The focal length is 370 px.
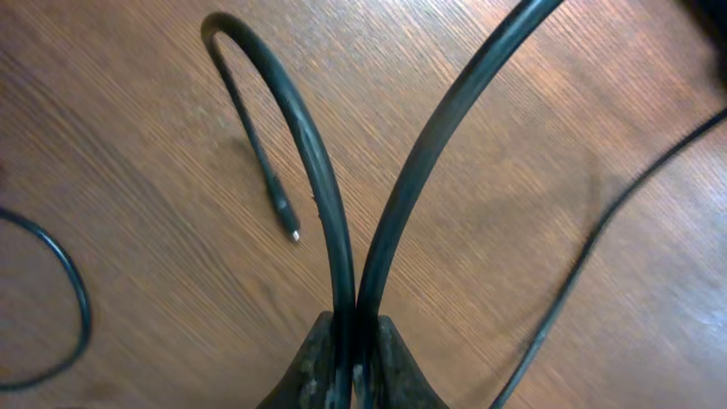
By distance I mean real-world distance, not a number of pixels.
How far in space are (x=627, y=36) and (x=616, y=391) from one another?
254 mm

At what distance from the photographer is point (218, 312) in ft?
0.887

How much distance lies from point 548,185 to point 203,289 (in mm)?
251

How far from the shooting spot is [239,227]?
0.256 meters

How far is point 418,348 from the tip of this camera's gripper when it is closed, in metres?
0.199

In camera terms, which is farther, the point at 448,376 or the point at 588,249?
the point at 448,376

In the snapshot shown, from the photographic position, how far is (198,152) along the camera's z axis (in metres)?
0.245

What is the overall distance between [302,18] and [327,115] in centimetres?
6.0

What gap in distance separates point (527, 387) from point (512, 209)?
14.2cm

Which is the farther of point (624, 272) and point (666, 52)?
point (624, 272)

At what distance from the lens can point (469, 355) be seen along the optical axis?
0.274m

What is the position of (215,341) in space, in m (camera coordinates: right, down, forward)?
(-0.109, 0.104, 0.276)

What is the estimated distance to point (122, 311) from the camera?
0.272 metres

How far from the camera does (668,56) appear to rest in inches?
8.96

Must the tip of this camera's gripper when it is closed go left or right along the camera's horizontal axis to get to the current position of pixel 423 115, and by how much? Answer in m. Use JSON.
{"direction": "right", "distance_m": 0.041}

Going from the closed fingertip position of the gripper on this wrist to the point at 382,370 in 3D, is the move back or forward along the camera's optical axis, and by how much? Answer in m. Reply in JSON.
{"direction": "back", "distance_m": 0.027}

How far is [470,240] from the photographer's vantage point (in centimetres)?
25.5

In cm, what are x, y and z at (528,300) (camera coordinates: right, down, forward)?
(12.1, 7.0, 26.4)

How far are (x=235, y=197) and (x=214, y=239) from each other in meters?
0.035

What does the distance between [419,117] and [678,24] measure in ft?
0.546

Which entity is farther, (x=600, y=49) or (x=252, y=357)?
(x=252, y=357)

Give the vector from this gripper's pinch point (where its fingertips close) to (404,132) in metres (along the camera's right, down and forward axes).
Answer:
(0.029, -0.081, 0.145)

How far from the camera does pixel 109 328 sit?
0.275m

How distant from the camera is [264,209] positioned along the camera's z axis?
253 mm

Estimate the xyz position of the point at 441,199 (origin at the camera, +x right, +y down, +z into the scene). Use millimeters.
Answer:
(55, -2, 249)
